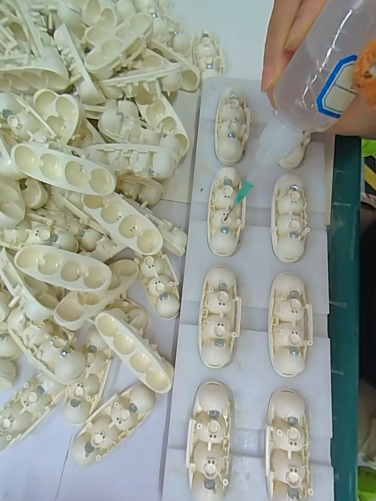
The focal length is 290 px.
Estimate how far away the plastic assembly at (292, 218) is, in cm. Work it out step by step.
Edges: (289, 174), (289, 263)
True span ≈ 6.3 cm
Apparent span = 263 - 174 = 89 px
Depth = focal length * true span / apparent span = 290 * 6.3 / 89 = 20.5 cm
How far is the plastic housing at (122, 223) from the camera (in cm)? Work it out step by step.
Edges: (84, 195), (156, 253)
True span ≈ 6.5 cm
Apparent span = sqrt((156 - 84)^2 + (253 - 195)^2) = 92 px
Depth = focal length * true span / apparent span = 290 * 6.5 / 92 = 20.5 cm
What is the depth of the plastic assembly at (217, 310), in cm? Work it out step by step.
Edges: (223, 266), (215, 368)
True span ≈ 6.7 cm
Apparent span = sqrt((223 - 215)^2 + (368 - 266)^2) = 102 px
Depth = focal length * true span / apparent span = 290 * 6.7 / 102 = 19.0 cm
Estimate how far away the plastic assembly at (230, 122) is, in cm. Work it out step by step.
Edges: (234, 89), (228, 165)
True span ≈ 5.8 cm
Apparent span = sqrt((234 - 228)^2 + (165 - 89)^2) = 76 px
Depth = focal length * true span / apparent span = 290 * 5.8 / 76 = 22.1 cm
